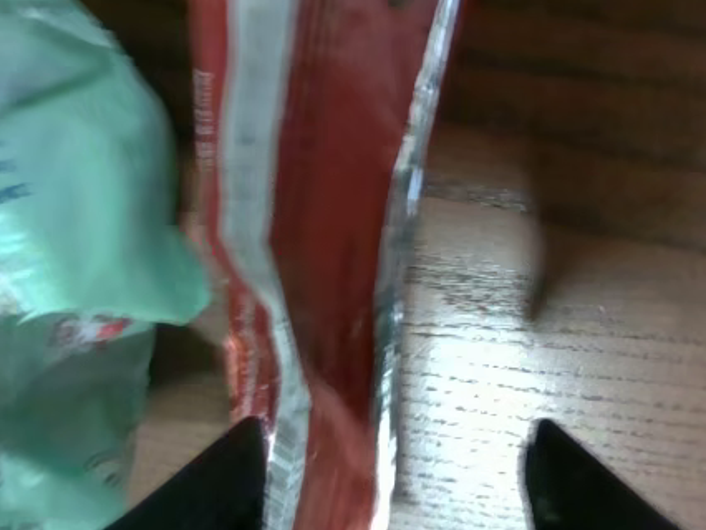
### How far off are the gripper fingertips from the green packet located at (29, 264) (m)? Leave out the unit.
0.063

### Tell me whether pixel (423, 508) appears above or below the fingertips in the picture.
below

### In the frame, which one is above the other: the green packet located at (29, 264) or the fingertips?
the green packet located at (29, 264)

